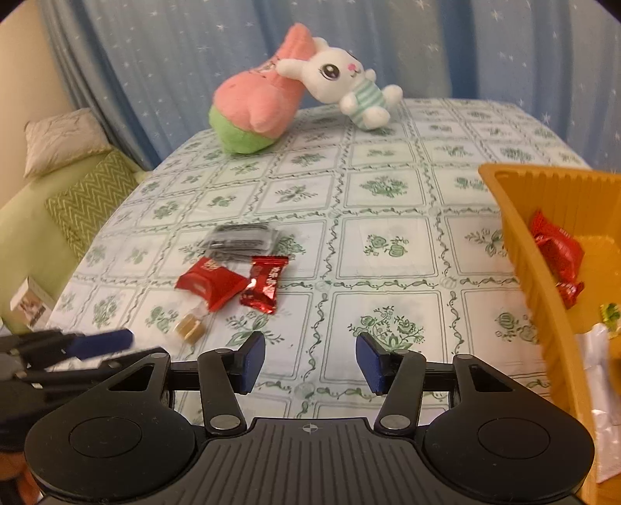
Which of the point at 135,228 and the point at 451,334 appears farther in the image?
the point at 135,228

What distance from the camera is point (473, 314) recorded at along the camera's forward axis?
0.184 meters

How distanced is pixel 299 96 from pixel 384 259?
0.328m

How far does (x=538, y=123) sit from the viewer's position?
36.4 centimetres

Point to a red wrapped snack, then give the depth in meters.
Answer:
[559,253], 0.166 meters

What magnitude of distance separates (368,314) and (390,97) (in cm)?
38.2

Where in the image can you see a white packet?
(600, 373)

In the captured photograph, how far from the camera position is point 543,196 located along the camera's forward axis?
7.43 inches

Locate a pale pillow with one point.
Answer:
(62,140)

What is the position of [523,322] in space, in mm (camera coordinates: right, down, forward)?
(155, 38, 167)

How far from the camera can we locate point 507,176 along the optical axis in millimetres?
189

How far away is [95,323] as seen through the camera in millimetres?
264

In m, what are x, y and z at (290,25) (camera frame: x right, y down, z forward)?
(-0.046, -0.631, 0.558)

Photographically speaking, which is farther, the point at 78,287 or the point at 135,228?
the point at 135,228

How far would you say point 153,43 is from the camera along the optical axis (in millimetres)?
684

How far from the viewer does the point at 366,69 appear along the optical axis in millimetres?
588

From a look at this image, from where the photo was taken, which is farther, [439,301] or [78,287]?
[78,287]

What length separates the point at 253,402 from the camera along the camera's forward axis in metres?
0.179

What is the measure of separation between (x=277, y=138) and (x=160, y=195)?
0.214m

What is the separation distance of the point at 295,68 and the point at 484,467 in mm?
468

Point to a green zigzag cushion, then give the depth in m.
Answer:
[89,202], 0.881 m
